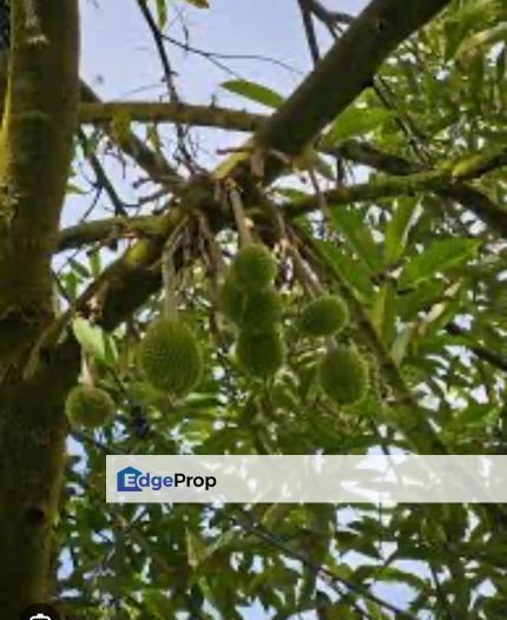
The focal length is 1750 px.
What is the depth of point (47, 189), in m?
4.55
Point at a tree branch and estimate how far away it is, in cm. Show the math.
Position in the image: (171, 113)
Edge pixels: (81, 109), (263, 118)
Apparent size = sqrt((263 - 81)**2 + (118 - 109)**2) = 182 px
Real size ~ 47.6 cm
Distance = focal length * real size / apparent size = 1750 * 47.6 / 182 = 457.7 cm
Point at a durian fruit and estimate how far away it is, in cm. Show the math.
Position in the image: (171, 356)
Edge pixels: (162, 318), (179, 396)
Apparent size = sqrt((179 - 162)**2 + (396 - 318)**2) = 80 px
Real size ~ 16.0 cm
Distance = focal length * real size / apparent size = 1750 * 16.0 / 80 = 350.0 cm
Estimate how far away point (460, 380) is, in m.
5.83
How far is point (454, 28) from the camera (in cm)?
510.5
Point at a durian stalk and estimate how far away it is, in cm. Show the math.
Position in the image: (169, 283)
Edge pixels: (166, 244), (171, 317)
Apparent size = sqrt((171 - 166)**2 + (317 - 244)**2) = 73 px
Real size ~ 14.5 cm
Distance = focal length * real size / apparent size = 1750 * 14.5 / 73 = 347.6 cm
